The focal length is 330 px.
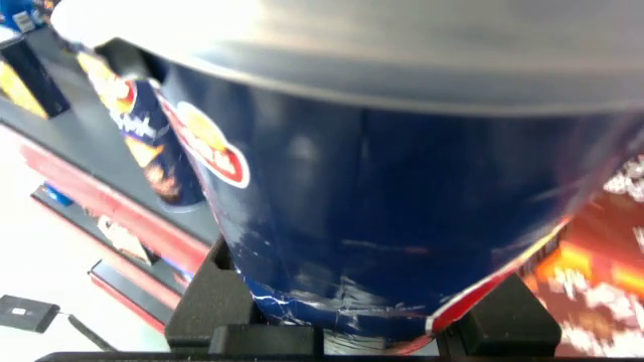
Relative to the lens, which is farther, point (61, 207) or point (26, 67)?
point (61, 207)

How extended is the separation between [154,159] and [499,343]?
295 mm

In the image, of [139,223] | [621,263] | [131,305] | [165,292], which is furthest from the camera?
[131,305]

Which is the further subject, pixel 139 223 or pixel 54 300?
pixel 54 300

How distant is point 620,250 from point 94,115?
1.839 ft

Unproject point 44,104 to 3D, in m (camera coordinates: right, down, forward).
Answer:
(-0.359, -0.102, 0.429)

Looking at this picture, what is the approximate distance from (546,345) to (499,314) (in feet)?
0.034

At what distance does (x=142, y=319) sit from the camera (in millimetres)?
1112

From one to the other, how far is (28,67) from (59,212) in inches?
22.41

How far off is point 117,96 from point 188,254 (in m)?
0.171

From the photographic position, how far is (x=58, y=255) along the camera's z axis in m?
1.244

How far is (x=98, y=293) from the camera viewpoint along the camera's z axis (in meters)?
1.179

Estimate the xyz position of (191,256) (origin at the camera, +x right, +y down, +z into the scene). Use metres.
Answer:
(-0.132, 0.079, 0.342)

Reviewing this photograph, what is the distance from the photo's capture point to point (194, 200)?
13.72 inches

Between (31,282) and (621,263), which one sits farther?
(31,282)

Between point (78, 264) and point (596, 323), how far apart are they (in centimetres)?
150.7

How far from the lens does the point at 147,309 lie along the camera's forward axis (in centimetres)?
106.3

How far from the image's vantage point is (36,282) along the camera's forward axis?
1.192 meters

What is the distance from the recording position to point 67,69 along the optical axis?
51.4cm

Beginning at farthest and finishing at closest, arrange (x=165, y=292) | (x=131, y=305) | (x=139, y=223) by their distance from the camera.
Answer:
(x=131, y=305) > (x=165, y=292) > (x=139, y=223)

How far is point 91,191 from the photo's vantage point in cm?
38.5

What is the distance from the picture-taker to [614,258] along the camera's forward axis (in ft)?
0.465

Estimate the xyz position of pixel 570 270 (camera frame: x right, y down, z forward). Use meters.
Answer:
(0.119, 0.042, 0.152)
